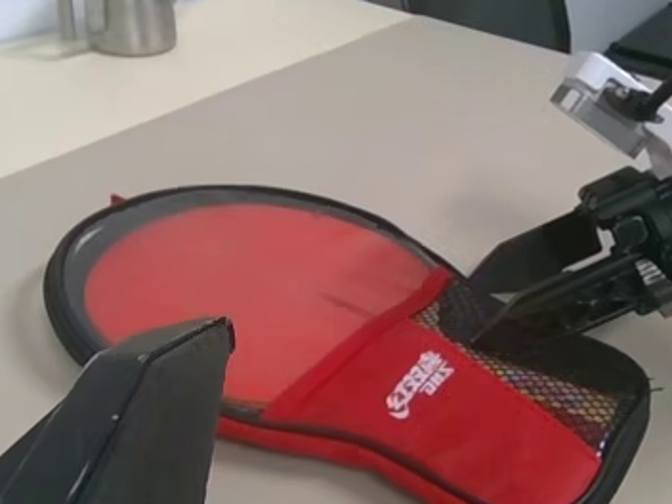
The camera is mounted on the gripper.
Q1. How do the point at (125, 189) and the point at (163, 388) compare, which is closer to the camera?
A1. point at (163, 388)

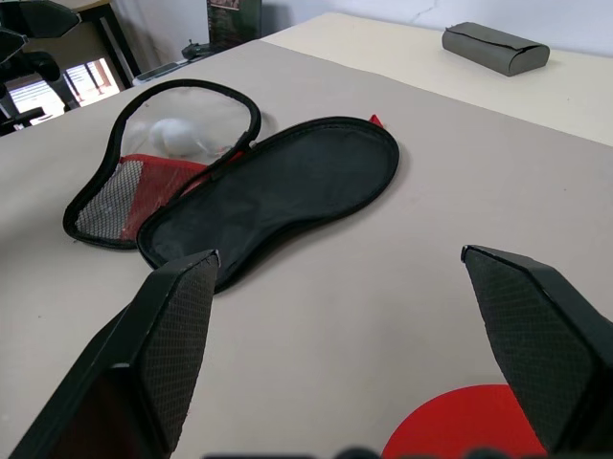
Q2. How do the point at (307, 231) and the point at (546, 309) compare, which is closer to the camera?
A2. point at (546, 309)

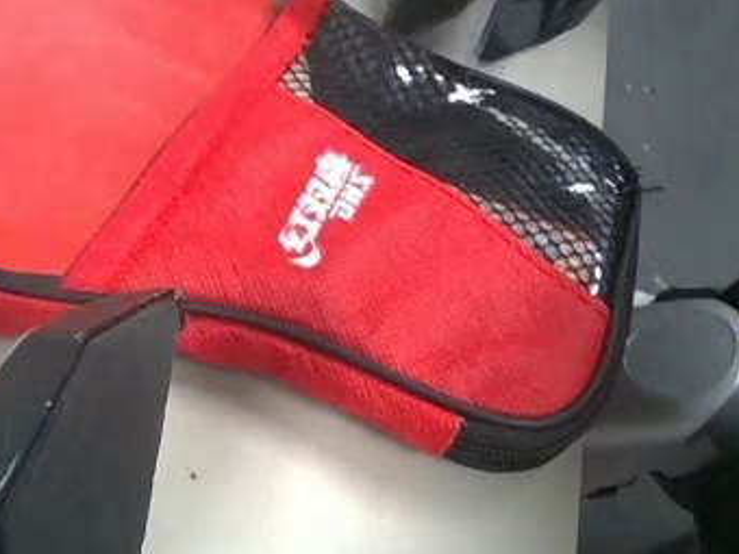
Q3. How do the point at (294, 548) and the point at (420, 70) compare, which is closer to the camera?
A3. point at (294, 548)

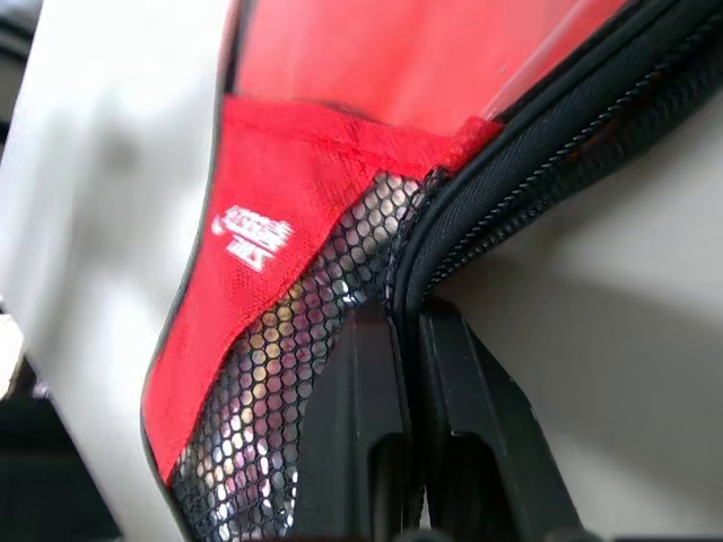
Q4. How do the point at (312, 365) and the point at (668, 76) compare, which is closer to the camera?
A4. point at (668, 76)

